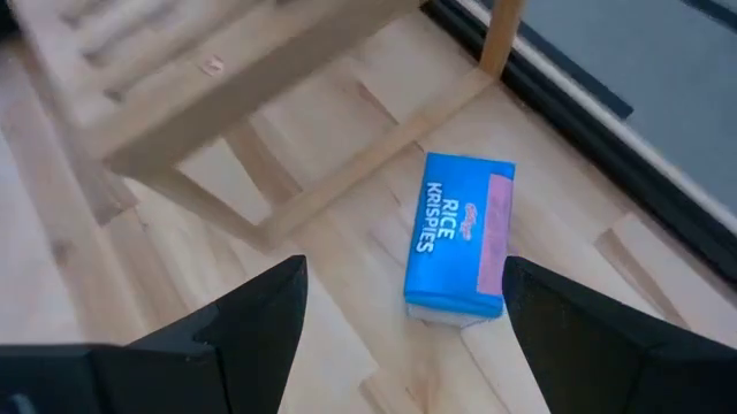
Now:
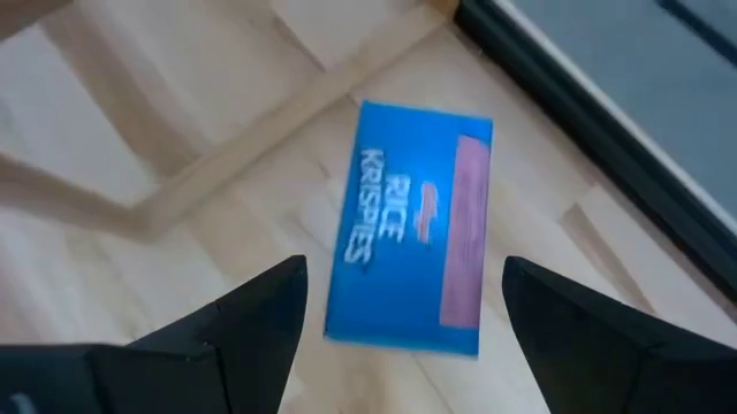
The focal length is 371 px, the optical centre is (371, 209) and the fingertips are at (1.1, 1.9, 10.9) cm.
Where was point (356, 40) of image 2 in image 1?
[422, 99]
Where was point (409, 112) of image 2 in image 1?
[458, 158]
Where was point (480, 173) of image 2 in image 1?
[505, 197]
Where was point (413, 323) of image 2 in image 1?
[457, 292]
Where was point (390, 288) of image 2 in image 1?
[443, 269]
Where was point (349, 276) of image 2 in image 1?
[419, 260]
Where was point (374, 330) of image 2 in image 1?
[432, 294]
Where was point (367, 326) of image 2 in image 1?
[428, 291]
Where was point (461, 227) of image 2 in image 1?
[491, 230]
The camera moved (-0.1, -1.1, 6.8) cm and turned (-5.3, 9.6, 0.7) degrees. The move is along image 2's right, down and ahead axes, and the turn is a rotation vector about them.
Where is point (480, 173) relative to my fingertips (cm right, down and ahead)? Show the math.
In image 1: (505, 197)
Lens distortion: small
With the camera's turn undone = (505, 197) rotated by (5.3, -9.6, -0.7) degrees = (438, 162)
Disparity in x = 438 - 480 = -42 px
Pixels from centre = 438 - 371 = 67 px
Depth = (focal length · move right - pixels from centre · move ahead) / disparity = (371 · (-0.1) - 67 · 6.8) / (-42) = (-37.1 - 455.6) / (-42) = -492.7 / (-42) = 11.7 cm
Right of the camera = (x - centre x) · depth / focal length = (480 - 371) · 11.7 / 371 = 3.4 cm
Down from the camera = (y - centre y) · depth / focal length = (173 - 209) · 11.7 / 371 = -1.1 cm
Offset = (right, down, depth) - fingertips = (3.4, -1.1, 11.7) - (1.1, 1.9, 10.9) = (2.3, -3.0, 0.8) cm
Is that point where the fingertips would close? no
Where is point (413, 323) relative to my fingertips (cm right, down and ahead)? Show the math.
In image 1: (457, 292)
Lens distortion: small
With the camera's turn undone = (457, 292) rotated by (5.3, -9.6, -0.7) degrees = (393, 254)
Disparity in y = 254 - 323 = -69 px
Pixels from centre = 254 - 209 = 45 px
Depth = (focal length · move down - pixels from centre · move ahead) / disparity = (371 · (-1.1) - 45 · 6.8) / (-69) = (-408.1 - 306) / (-69) = -714.1 / (-69) = 10.3 cm
Right of the camera = (x - centre x) · depth / focal length = (413 - 371) · 10.3 / 371 = 1.2 cm
Down from the camera = (y - centre y) · depth / focal length = (323 - 209) · 10.3 / 371 = 3.2 cm
Offset = (right, down, depth) - fingertips = (1.2, 3.2, 10.3) - (1.1, 1.9, 10.9) = (0.1, 1.3, -0.6) cm
Is that point where the fingertips would close? maybe
